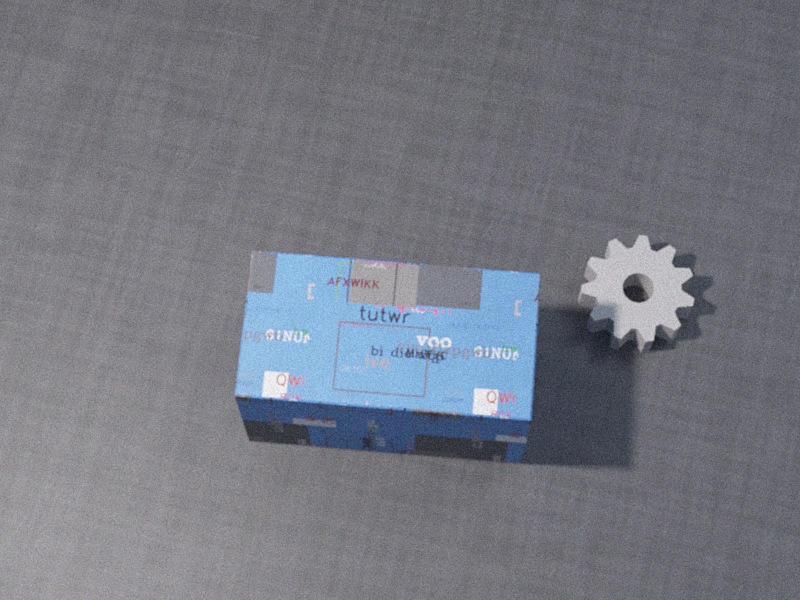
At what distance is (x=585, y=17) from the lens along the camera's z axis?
3.164 ft

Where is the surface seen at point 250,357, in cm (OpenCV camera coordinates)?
(-6.5, 2.5, 82.5)

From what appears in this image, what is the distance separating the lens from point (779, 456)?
2.918 ft

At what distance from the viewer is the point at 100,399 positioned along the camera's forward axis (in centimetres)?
90.0

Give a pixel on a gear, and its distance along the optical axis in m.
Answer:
(645,276), 0.902 m

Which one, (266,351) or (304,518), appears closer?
(266,351)

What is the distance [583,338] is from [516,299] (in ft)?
0.28

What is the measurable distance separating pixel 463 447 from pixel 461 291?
80 millimetres

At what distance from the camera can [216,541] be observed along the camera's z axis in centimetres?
87.8

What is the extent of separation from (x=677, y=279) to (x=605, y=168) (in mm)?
74

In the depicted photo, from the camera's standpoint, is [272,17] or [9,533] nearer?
[9,533]

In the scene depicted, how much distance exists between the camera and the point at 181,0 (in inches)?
38.14

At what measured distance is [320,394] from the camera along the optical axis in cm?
81.9

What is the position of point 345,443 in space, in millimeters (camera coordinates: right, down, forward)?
(-25, 67, 881)

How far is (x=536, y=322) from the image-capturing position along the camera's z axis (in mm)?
829

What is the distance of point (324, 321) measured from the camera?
0.83 metres

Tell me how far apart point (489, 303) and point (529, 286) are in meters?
0.02

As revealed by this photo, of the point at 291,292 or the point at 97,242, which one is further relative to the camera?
the point at 97,242
